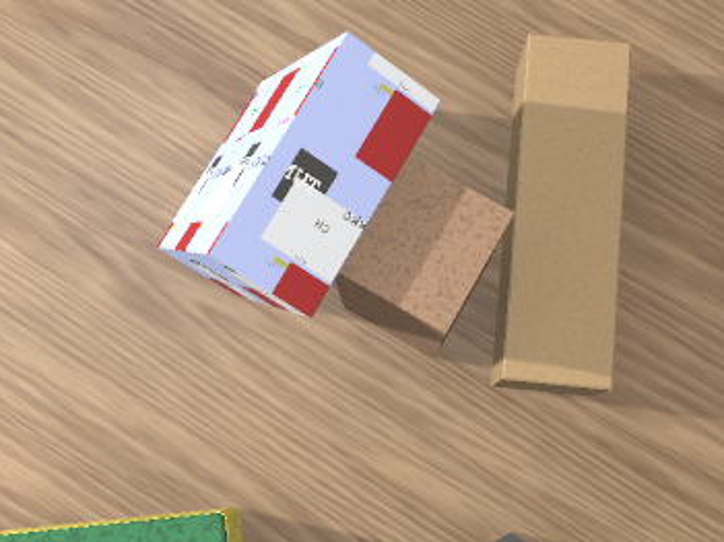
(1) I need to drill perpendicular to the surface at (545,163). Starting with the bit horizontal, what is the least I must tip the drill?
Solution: 90 deg
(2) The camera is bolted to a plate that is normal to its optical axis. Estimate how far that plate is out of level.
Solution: 10 deg
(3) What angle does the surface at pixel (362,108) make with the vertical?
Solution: 66 deg
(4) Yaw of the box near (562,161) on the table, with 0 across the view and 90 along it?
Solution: 84 deg
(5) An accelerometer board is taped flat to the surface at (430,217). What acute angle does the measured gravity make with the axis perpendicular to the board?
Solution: 0 deg
